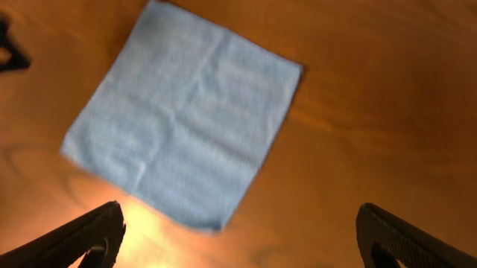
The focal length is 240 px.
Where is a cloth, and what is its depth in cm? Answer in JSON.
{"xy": [171, 133], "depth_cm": 38.2}
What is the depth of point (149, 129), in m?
0.385
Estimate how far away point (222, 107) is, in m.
0.383
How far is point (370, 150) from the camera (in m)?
0.366
